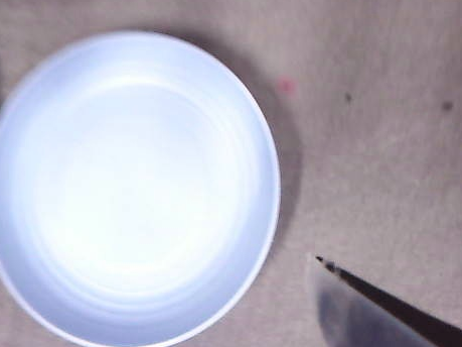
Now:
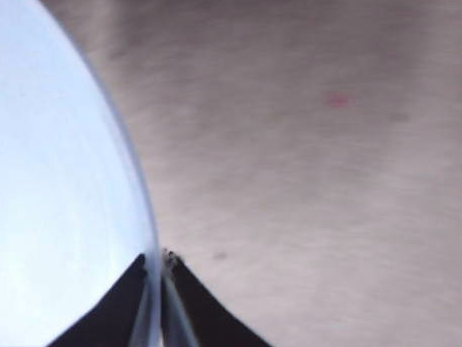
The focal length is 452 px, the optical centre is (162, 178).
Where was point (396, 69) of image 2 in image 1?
[337, 48]
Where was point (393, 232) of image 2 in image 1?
[352, 216]
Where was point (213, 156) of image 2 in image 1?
hidden
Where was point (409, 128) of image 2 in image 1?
[356, 106]
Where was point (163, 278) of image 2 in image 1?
on the gripper
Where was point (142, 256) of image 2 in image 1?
on the gripper
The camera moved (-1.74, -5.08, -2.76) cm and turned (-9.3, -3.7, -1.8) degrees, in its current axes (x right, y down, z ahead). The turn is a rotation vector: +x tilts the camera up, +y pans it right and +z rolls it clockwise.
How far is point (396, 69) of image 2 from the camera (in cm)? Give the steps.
Same point in image 1: (337, 48)
Lens distortion: small
Without the rotation = (337, 48) rotated by (9.3, 3.7, 1.8) degrees = (390, -35)
Shift in y = -35 − 69 = -104 px
Pixels from centre = -35 − 178 = -213 px
Depth = (focal length × move down − pixels from centre × move ahead) / shift = (452 × (-5.08) − (-213) × (-2.76)) / (-104) = (-2296.16 − 587.88) / (-104) = -2884.04 / (-104) = 27.7 cm
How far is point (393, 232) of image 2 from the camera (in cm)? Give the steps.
Same point in image 1: (352, 216)
Lens distortion: small
Without the rotation = (352, 216) rotated by (9.3, 3.7, 1.8) degrees = (387, 149)
Shift in y = 149 − 232 = -83 px
Pixels from centre = 149 − 178 = -29 px
Depth = (focal length × move down − pixels from centre × move ahead) / shift = (452 × (-5.08) − (-29) × (-2.76)) / (-83) = (-2296.16 − 80.04) / (-83) = -2376.2 / (-83) = 28.6 cm
